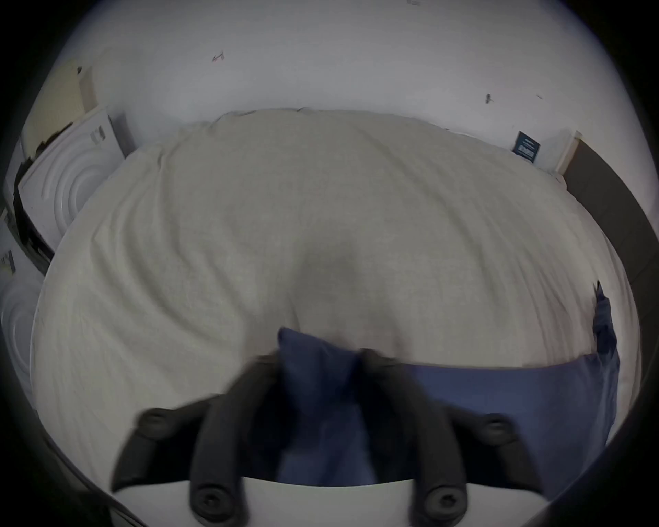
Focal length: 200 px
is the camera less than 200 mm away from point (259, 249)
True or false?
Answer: true
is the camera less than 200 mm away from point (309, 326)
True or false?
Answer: true
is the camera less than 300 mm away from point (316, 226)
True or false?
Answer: true
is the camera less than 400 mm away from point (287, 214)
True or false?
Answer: true
